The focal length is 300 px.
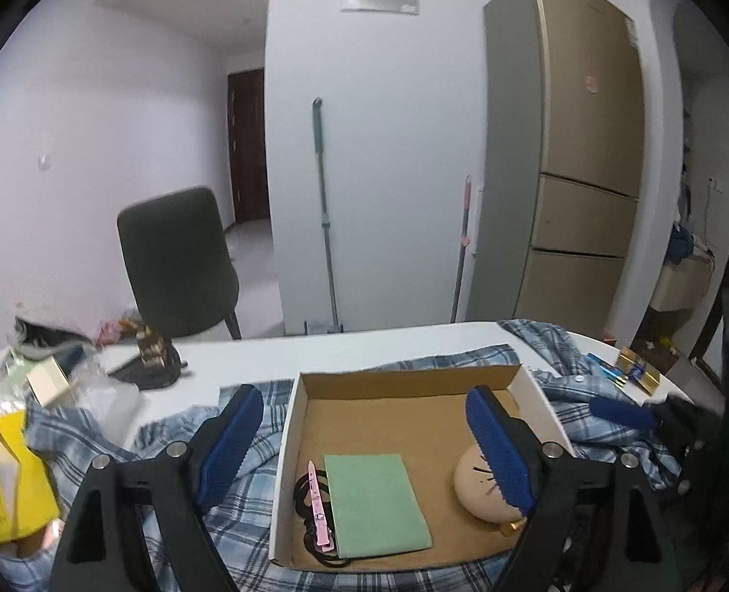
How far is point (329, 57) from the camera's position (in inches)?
36.90

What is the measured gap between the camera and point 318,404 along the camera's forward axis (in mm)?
291

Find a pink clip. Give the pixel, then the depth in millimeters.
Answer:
(319, 507), 182 millimeters

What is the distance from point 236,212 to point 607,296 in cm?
409.8

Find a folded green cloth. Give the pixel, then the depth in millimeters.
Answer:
[375,504], 186 millimeters

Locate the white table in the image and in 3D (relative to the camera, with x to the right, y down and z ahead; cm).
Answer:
(268, 354), at (-12.8, 7.7, 37.8)

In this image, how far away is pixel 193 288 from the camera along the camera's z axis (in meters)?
0.907

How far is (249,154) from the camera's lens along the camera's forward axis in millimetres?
3367

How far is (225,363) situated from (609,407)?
0.414 m

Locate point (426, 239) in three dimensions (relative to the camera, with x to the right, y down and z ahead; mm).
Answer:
(285, -263, 1340)

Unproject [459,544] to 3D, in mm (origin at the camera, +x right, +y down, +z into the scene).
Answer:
(73, 188, 160)

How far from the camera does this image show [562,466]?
0.201 feet

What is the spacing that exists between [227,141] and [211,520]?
4.171 m

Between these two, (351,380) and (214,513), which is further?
(351,380)

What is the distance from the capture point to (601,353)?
360 mm

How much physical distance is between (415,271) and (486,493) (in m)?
1.280

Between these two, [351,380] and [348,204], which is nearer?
[351,380]

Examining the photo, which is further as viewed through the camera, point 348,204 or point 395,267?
point 395,267

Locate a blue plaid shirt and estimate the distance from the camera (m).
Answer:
[248, 529], 0.169 m

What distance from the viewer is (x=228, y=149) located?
3318 millimetres

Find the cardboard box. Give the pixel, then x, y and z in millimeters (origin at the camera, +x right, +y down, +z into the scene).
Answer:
(531,387), at (171, 92, 262)

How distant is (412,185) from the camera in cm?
122.3
